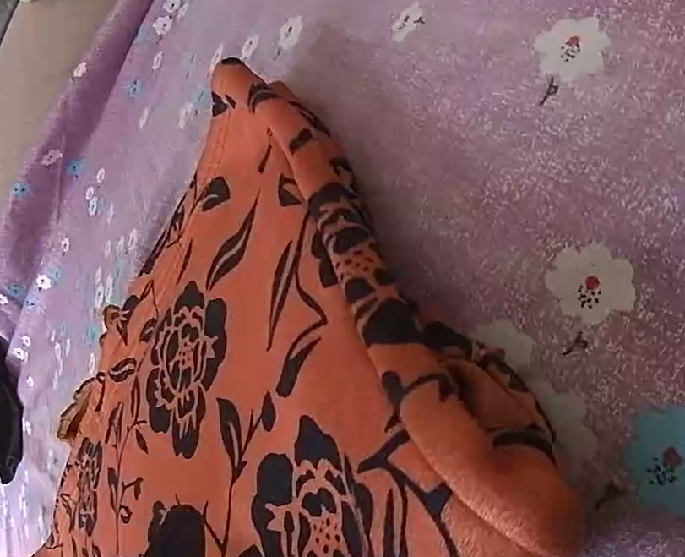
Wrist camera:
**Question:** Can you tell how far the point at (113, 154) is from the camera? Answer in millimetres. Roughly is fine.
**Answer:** About 520 millimetres

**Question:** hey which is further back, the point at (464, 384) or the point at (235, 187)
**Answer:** The point at (235, 187)

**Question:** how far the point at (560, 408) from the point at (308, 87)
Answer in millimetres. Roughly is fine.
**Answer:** About 186 millimetres

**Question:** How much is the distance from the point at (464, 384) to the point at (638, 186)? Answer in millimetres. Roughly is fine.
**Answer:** About 60 millimetres

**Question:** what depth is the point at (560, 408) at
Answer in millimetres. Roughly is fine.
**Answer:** About 105 millimetres

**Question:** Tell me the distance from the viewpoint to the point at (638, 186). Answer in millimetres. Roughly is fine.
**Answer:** About 101 millimetres

